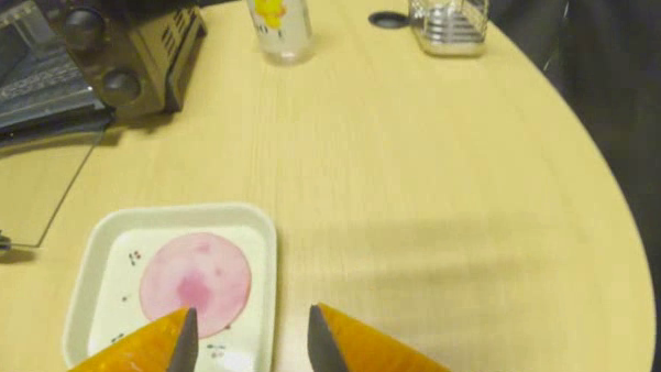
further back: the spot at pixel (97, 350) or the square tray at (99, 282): square tray at (99, 282)
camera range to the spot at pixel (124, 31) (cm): 21.2
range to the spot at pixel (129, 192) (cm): 25.6
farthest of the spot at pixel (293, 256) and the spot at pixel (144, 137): spot at pixel (144, 137)
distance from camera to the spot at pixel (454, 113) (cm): 29.2
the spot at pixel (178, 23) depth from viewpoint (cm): 31.9
